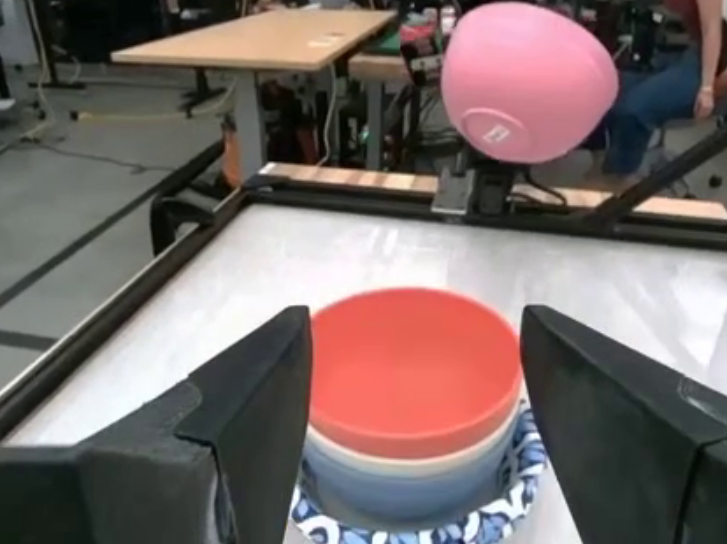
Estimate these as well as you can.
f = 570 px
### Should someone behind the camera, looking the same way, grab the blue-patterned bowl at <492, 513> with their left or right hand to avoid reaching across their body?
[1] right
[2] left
[1] right

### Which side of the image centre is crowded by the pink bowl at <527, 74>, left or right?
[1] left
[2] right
[2] right

